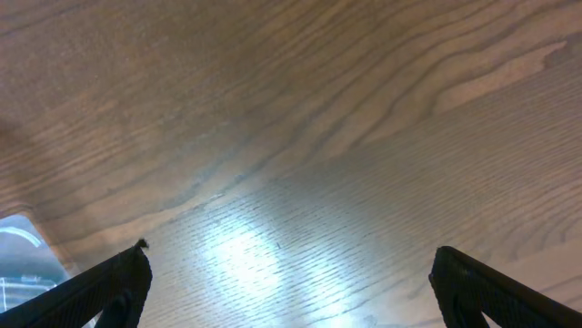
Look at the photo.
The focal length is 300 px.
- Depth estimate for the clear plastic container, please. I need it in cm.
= 28.0
